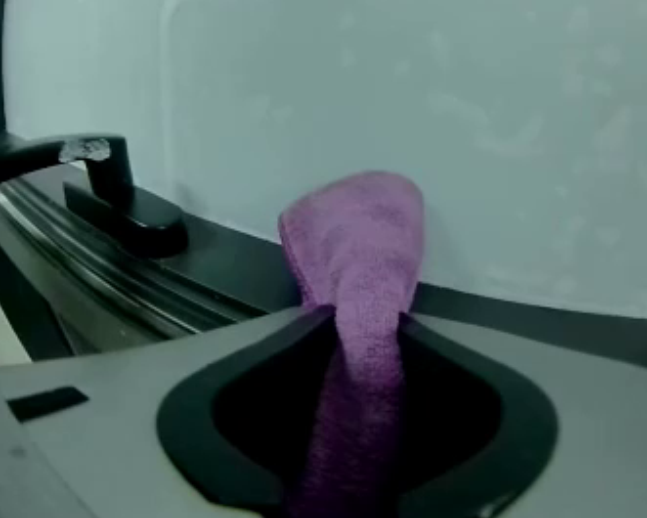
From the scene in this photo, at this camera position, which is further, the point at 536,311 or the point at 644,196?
the point at 536,311

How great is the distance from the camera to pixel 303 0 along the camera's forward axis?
111mm

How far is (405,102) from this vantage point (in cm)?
12.2

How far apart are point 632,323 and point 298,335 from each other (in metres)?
0.20

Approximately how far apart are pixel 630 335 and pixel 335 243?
0.612 ft

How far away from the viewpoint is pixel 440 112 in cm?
11.8

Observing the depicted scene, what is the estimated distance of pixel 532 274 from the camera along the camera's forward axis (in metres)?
0.14

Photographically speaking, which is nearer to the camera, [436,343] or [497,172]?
[436,343]

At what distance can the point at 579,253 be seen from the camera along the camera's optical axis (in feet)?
0.42

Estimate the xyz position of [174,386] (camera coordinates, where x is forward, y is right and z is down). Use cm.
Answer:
(6.3, -3.2, 2.8)

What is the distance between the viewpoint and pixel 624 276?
125mm

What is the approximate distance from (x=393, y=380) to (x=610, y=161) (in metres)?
0.14

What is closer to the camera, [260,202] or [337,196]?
[337,196]

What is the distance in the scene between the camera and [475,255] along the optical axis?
15.1 centimetres

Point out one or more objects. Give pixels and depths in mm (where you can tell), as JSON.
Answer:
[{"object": "black window handle", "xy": [102, 174]}, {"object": "purple cloth", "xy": [360, 253], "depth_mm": 112}, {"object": "bottom rail", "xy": [552, 325], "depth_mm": 149}]

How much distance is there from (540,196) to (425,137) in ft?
0.22

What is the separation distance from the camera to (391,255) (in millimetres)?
109

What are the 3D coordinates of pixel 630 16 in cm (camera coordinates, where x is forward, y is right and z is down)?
(5.8, 13.9, -9.9)
